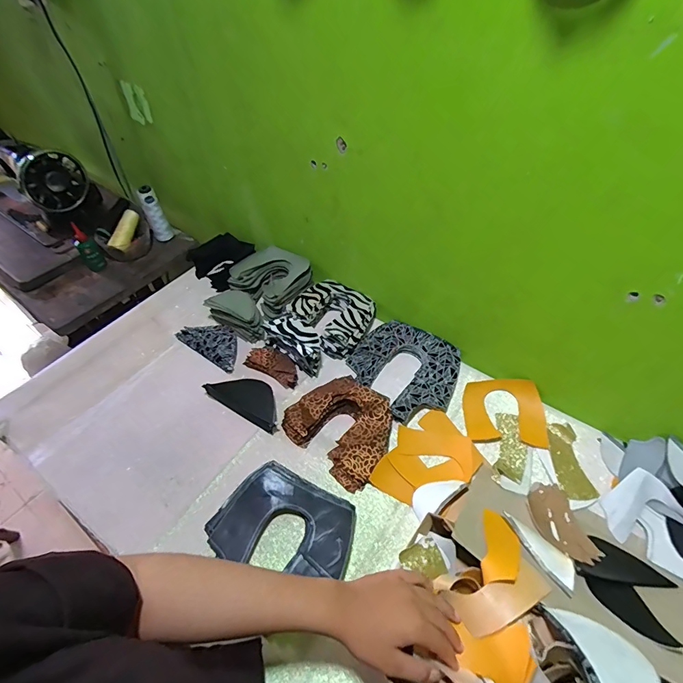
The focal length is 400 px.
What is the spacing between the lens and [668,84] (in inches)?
14.24

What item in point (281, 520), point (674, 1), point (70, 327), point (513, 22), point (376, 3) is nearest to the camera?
point (674, 1)

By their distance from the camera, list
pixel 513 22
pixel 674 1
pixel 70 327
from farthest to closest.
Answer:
pixel 70 327
pixel 513 22
pixel 674 1

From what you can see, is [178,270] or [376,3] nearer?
[376,3]

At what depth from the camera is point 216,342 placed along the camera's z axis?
0.80 metres

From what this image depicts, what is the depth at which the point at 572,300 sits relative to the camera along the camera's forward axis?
0.55 metres

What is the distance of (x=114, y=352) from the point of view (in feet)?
2.67

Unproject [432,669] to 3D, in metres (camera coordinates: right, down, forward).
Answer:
(0.088, 0.320, 0.392)

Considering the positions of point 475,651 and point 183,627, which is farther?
point 475,651

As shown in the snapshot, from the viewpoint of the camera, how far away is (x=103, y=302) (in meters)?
0.92

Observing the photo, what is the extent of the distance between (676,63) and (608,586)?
550 mm

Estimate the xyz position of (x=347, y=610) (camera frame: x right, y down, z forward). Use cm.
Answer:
(0.6, 25.7, 38.3)

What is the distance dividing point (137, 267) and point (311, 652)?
90.8cm

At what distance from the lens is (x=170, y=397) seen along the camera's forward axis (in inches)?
29.22

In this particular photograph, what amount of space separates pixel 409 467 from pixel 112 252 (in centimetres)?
86.9

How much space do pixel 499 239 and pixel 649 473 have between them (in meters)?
0.41

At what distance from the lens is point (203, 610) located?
35.9 centimetres

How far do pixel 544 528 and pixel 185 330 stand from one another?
0.71 metres

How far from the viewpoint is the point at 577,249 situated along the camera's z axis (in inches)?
19.47

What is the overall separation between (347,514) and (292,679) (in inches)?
7.61

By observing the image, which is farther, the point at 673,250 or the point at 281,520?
the point at 281,520

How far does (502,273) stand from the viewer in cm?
57.5

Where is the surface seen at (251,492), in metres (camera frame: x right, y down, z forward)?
(-0.132, 0.222, 0.591)
